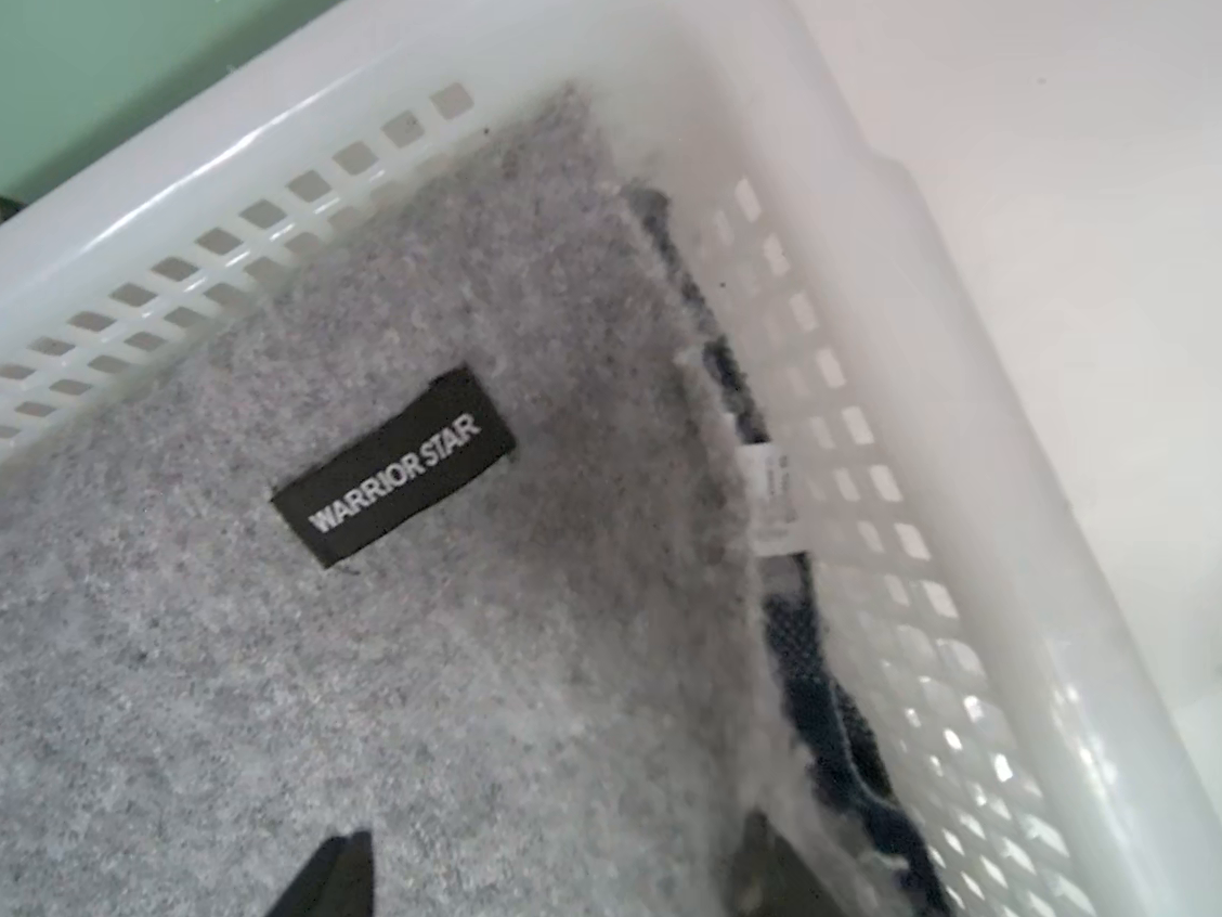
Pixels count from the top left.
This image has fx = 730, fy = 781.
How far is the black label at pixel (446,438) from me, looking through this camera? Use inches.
5.6 in
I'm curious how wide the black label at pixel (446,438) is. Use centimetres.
1.7 cm
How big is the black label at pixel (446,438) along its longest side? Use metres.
0.047 m
